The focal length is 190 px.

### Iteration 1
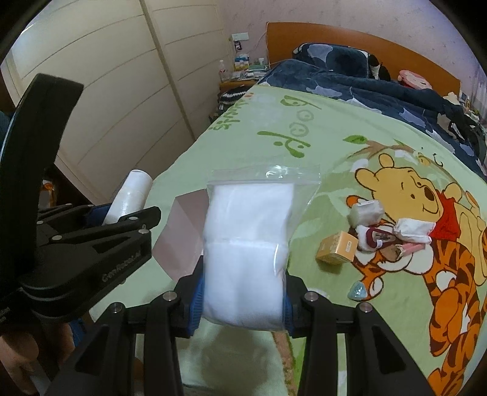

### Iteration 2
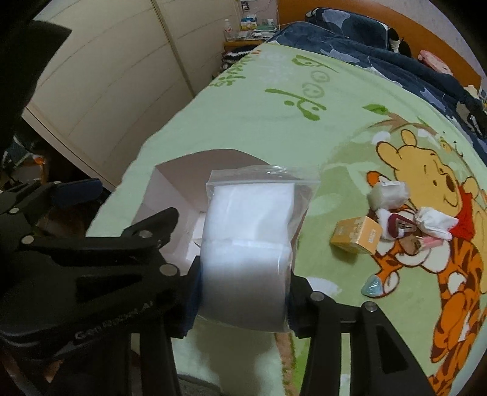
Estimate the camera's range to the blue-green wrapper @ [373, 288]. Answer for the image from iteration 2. Depth: 24.4 cm.
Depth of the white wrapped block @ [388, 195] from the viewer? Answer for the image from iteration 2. Somewhere near 27.1 cm.
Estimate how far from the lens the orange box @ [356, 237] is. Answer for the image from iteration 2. 23.2 cm from the camera.
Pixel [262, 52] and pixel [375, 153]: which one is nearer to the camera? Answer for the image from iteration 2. Pixel [375, 153] is closer.
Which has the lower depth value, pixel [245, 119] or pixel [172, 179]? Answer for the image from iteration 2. The closer one is pixel [172, 179].
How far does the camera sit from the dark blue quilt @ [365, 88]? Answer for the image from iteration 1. 80.2 cm, roughly.
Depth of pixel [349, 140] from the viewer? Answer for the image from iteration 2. Around 38.0 cm.
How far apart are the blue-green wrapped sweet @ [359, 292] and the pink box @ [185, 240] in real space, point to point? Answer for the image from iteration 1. roughly 36.1 cm
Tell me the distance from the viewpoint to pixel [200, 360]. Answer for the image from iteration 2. The camera is 25.4 cm from pixel [200, 360].
